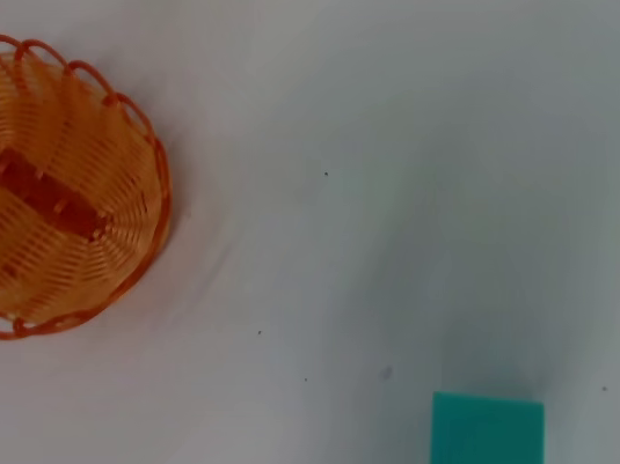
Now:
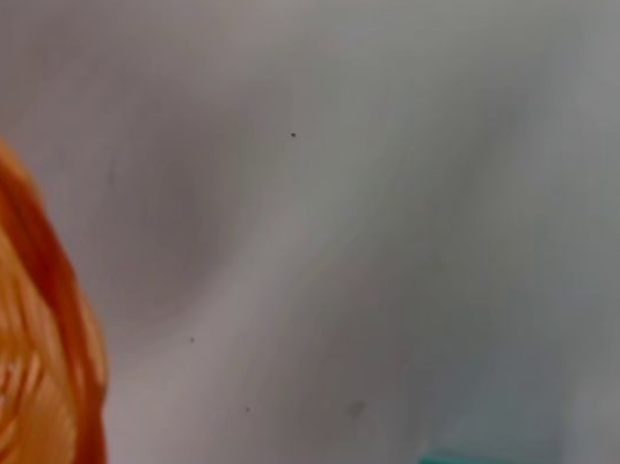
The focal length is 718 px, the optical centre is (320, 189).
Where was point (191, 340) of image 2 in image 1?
[246, 331]
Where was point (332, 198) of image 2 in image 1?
[346, 216]
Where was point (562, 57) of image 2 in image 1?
[511, 101]
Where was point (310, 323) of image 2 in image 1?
[335, 312]
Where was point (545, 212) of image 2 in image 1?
[506, 217]
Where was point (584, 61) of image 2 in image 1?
[527, 104]
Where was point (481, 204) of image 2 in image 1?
[458, 214]
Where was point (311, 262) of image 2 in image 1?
[333, 265]
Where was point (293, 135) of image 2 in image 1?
[313, 171]
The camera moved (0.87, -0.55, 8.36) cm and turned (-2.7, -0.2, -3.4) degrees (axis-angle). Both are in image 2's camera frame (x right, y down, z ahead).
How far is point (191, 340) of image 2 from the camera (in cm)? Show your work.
Match in image 1: (246, 331)
Lens distortion: small
Without the rotation = (246, 331) rotated by (2.7, 0.2, 3.4) degrees = (242, 292)
Parallax in x = 242 - 191 = 51 px
Pixels from centre = 242 - 320 = -78 px
Depth = (focal length * move right - pixels from centre * move ahead) / parallax = (718 * 0.87 - (-78) * 8.36) / 51 = (624.66 - (-652.08)) / 51 = 1276.74 / 51 = 25.0 cm
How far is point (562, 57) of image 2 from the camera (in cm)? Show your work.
Match in image 1: (511, 101)
Lens distortion: small
Without the rotation = (511, 101) rotated by (2.7, 0.2, 3.4) degrees = (521, 78)
Parallax in x = 521 - 562 = -41 px
Pixels from centre = 521 - 320 = 201 px
Depth = (focal length * move right - pixels from centre * move ahead) / parallax = (718 * 0.87 - 201 * 8.36) / (-41) = (624.66 - 1680.36) / (-41) = -1055.7 / (-41) = 25.7 cm
